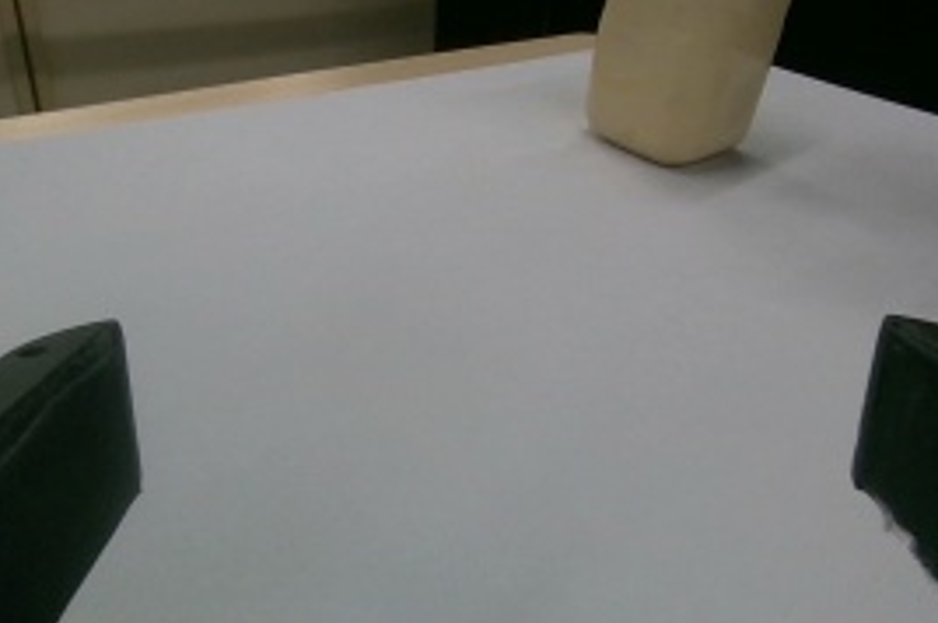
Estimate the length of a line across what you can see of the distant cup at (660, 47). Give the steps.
Real size ~ 9.8 cm
Opposite edges: (600, 35), (768, 71)
Size in the image = sqrt((768 - 600)**2 + (71 - 35)**2) = 172 px
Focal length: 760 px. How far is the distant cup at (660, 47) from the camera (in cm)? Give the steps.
Depth = focal length * real size / size in the image = 760 * 9.8 / 172 = 43.3 cm
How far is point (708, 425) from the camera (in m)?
0.259
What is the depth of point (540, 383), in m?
0.271
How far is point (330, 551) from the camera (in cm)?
20.4
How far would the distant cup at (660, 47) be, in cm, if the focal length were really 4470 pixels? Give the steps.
Depth = focal length * real size / size in the image = 4470 * 9.8 / 172 = 254.7 cm
